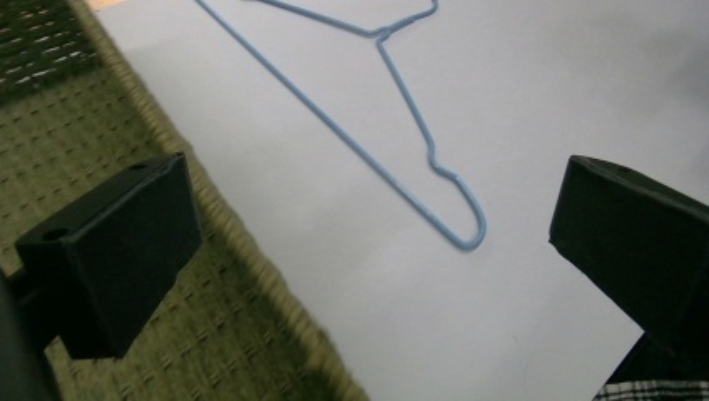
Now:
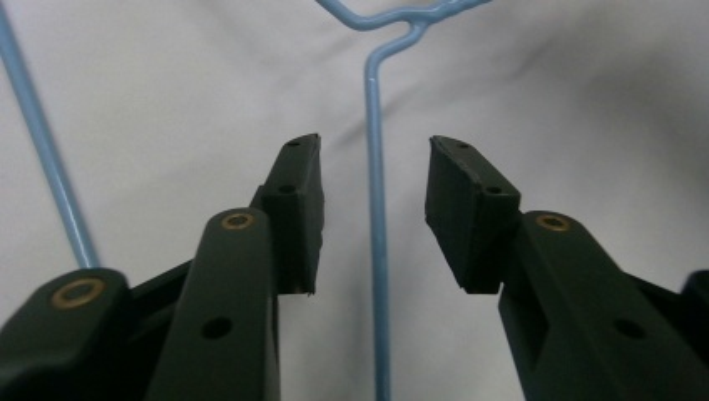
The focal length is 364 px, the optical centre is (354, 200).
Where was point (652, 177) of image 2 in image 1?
[561, 84]
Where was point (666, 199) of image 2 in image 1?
[570, 93]
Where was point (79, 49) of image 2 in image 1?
[294, 47]
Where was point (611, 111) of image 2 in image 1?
[534, 58]
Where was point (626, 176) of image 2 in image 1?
[543, 84]
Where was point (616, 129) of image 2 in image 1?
[537, 65]
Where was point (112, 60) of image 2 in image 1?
[304, 49]
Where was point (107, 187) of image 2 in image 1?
[305, 84]
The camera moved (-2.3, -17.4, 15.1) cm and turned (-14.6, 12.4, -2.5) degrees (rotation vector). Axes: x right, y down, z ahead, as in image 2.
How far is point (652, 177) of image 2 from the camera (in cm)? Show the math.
Match in image 1: (561, 84)
Lens distortion: small
Without the rotation = (561, 84) rotated by (14.6, -12.4, 2.5) degrees = (490, -4)
Shift in y = -4 - 177 = -181 px
Pixels from centre = -4 - 200 = -204 px
Depth = (focal length · move down - pixels from centre · move ahead) / shift = (364 · (-17.4) - (-204) · 15.1) / (-181) = (-6333.6 - (-3080.4)) / (-181) = -3253.2 / (-181) = 18.0 cm
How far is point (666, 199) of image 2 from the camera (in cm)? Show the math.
Match in image 1: (570, 93)
Lens distortion: small
Without the rotation = (570, 93) rotated by (14.6, -12.4, 2.5) degrees = (497, 8)
Shift in y = 8 - 199 = -191 px
Pixels from centre = 8 - 200 = -192 px
Depth = (focal length · move down - pixels from centre · move ahead) / shift = (364 · (-17.4) - (-192) · 15.1) / (-191) = (-6333.6 - (-2899.2)) / (-191) = -3434.4 / (-191) = 18.0 cm
